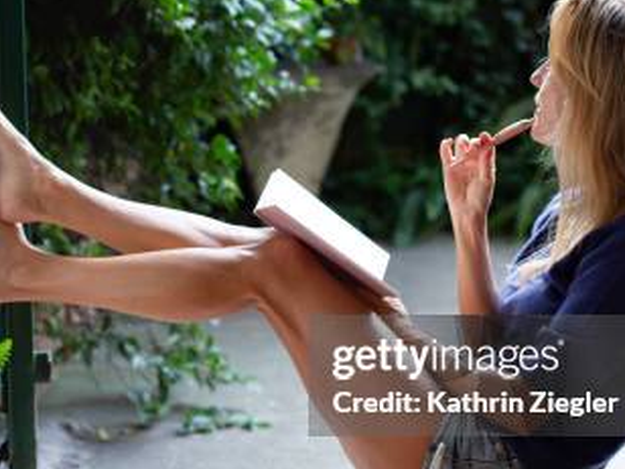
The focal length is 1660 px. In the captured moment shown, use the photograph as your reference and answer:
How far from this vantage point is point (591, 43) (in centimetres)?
269

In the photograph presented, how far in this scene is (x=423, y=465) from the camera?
2.72 meters

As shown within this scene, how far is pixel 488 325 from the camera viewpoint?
2.82 metres

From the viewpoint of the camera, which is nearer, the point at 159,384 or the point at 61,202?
the point at 61,202

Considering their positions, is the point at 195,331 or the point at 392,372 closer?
the point at 392,372

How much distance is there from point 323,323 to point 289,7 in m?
1.75

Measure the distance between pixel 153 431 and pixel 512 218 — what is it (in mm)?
2724

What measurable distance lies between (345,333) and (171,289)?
0.98ft

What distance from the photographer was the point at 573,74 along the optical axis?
2.70 meters

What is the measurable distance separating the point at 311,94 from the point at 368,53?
59cm

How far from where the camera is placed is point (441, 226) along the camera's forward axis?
274 inches

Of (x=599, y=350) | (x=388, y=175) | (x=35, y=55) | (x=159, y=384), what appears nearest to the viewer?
(x=599, y=350)

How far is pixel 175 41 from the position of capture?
408 cm

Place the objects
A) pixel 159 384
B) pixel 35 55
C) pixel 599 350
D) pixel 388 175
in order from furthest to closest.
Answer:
pixel 388 175 > pixel 159 384 > pixel 35 55 > pixel 599 350

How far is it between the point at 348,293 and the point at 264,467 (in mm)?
1713

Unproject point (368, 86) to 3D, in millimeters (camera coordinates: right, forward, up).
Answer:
(232, 6976, 620)

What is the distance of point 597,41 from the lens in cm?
269

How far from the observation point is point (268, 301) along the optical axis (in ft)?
9.03

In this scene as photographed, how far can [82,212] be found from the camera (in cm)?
282

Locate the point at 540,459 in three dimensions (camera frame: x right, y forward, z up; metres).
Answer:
(0.37, 2.70, -0.36)

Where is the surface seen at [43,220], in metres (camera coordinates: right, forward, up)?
(-0.46, 2.82, 0.02)

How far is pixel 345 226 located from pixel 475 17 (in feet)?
14.3
